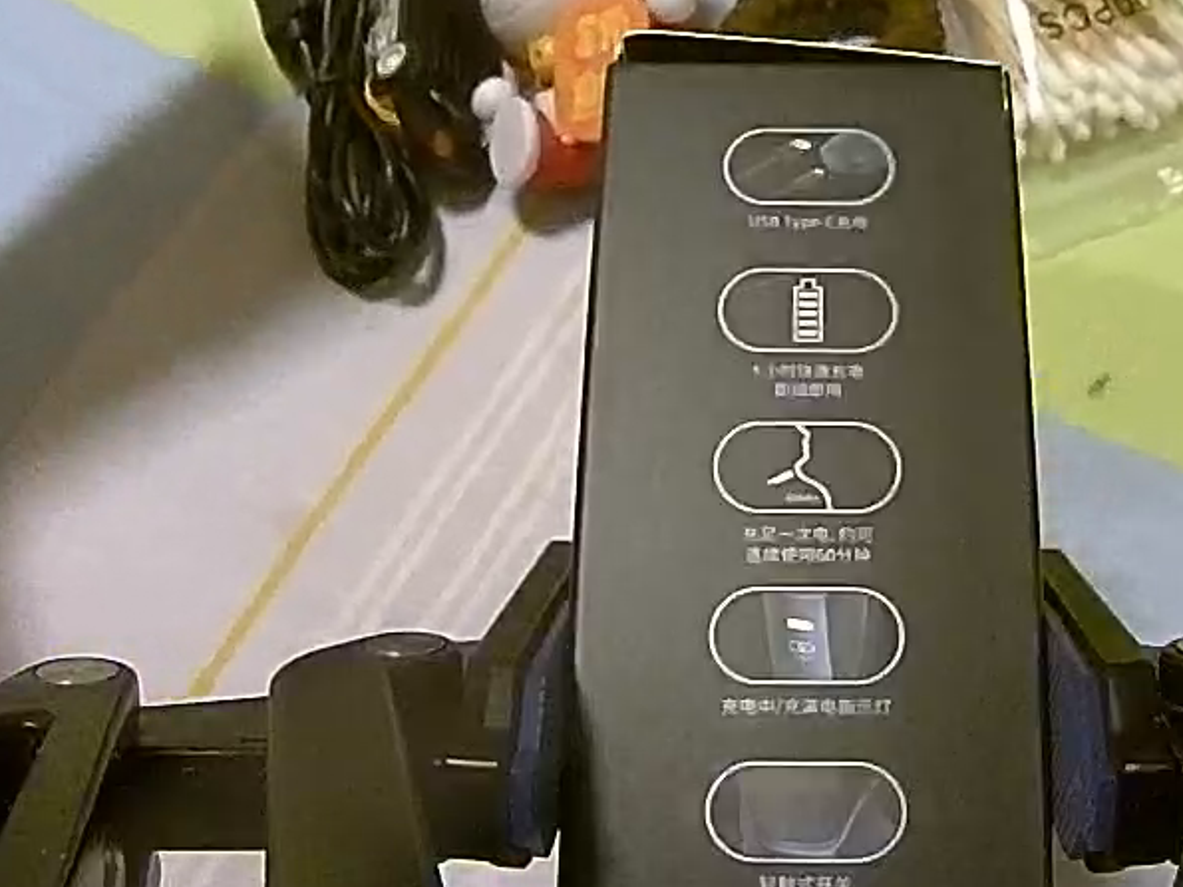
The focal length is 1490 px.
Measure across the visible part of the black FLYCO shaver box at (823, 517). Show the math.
Physical span ≈ 3.7 cm
Endpoints: (580, 513), (1035, 521)
Span in pixels = √((1035 - 580)² + (521 - 513)²) = 455 px
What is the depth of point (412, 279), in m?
0.29
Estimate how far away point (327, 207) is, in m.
0.29
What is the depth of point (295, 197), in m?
0.30
